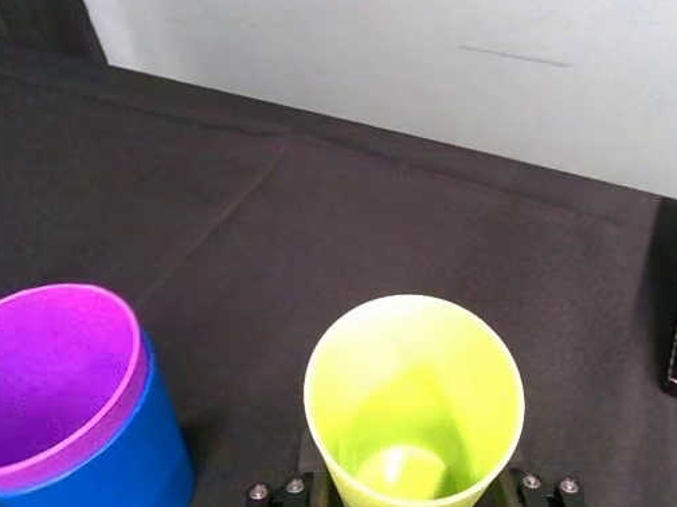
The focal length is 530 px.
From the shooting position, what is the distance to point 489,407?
0.524 feet

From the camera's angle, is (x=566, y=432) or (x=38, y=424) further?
(x=566, y=432)

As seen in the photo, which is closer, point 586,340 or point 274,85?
point 586,340

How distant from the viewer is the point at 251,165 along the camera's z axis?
38.0 centimetres

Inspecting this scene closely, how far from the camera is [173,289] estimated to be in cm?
30.1

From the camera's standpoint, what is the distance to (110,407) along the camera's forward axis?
143 mm

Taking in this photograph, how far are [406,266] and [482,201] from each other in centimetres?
7.5

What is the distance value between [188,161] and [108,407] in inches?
10.77

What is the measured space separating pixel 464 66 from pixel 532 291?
1.368ft

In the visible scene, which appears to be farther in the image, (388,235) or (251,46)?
(251,46)

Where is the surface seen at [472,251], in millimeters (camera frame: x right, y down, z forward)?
(78, -1, 303)

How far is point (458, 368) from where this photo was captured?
16.6 centimetres

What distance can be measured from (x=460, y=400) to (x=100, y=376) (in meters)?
0.131

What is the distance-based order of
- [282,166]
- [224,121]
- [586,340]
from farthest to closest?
1. [224,121]
2. [282,166]
3. [586,340]

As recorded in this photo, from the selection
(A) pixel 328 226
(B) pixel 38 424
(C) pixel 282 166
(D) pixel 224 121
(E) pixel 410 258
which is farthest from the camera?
(D) pixel 224 121

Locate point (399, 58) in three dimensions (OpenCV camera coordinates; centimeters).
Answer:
(7.6, -24.0, 65.5)

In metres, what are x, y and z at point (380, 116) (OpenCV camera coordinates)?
(0.058, -0.187, 0.725)

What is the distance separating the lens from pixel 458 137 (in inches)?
26.88

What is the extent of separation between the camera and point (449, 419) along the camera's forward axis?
0.585 ft

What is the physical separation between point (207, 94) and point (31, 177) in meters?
0.151

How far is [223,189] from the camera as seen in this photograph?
0.362 meters

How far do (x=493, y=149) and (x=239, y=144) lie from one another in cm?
38.2

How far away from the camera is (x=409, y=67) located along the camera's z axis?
25.84 inches
